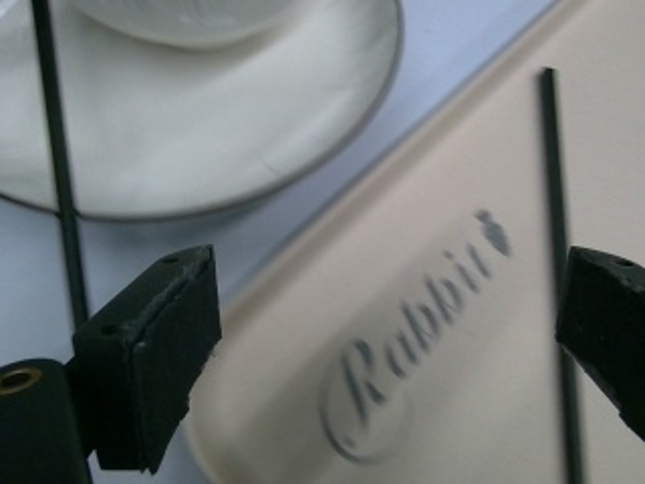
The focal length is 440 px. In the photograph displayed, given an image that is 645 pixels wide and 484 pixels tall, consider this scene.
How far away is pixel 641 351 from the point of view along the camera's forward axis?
71 millimetres

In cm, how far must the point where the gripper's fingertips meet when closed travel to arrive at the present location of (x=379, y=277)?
4.6

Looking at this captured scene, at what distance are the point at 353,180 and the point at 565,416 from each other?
0.369 ft

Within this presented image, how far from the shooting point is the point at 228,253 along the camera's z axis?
0.524 ft

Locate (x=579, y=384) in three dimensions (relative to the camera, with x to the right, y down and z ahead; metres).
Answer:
(0.089, 0.049, 0.145)

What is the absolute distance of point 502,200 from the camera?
6.72 inches

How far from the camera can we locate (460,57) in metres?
0.200

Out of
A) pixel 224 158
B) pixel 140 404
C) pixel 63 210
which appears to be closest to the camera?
pixel 140 404

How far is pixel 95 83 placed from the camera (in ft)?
0.584

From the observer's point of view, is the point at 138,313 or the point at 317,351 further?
the point at 317,351

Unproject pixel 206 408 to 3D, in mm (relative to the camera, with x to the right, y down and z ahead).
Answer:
(-35, 51, 136)

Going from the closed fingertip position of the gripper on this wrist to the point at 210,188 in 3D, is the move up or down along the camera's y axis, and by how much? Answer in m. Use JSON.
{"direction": "up", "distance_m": 0.026}

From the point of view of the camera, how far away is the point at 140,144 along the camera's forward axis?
168mm

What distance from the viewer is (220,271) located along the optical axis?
157 millimetres

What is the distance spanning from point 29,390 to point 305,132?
0.131 m

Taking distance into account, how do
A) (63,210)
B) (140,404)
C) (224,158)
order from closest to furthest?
(140,404) < (63,210) < (224,158)

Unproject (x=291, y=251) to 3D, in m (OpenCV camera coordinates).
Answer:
(-0.010, 0.003, 0.149)

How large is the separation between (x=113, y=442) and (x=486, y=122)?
176 mm

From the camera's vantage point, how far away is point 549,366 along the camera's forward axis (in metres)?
0.147

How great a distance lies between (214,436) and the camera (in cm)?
13.3

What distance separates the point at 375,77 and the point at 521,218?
79mm

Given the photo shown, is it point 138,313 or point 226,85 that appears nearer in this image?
point 138,313

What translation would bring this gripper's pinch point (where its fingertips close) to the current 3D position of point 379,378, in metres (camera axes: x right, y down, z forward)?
(0.002, 0.039, 0.032)

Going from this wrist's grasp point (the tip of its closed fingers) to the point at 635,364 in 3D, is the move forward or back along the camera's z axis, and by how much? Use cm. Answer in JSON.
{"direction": "back", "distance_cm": 3.9}

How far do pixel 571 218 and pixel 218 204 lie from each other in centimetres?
13.6

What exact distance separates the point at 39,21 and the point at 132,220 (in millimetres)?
114

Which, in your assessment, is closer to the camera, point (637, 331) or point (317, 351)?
point (637, 331)
